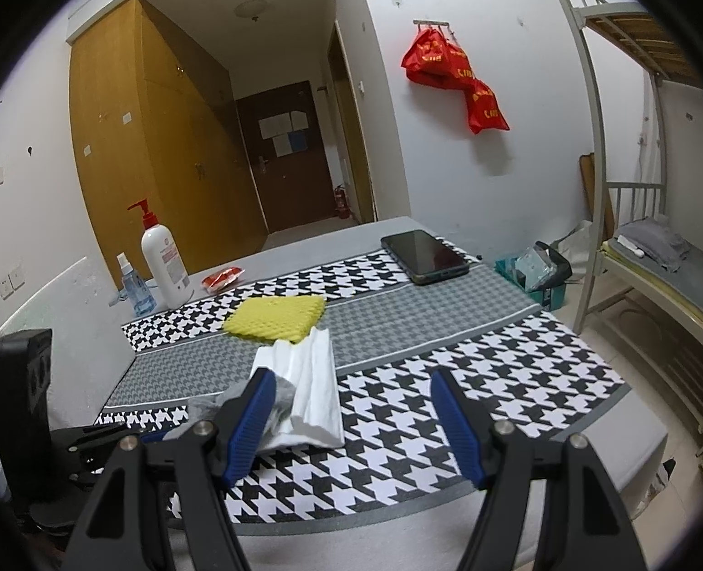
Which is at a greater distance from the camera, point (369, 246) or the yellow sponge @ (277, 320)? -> Point (369, 246) is the farther one.
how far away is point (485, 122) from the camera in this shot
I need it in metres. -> Depth: 1.082 m.
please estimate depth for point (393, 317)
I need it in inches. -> Looks like 10.9 in.
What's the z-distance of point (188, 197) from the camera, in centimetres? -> 155.7 cm.
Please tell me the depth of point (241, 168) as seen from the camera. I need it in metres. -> It's roughly 2.975 m from the lens.
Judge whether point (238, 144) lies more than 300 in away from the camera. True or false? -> False
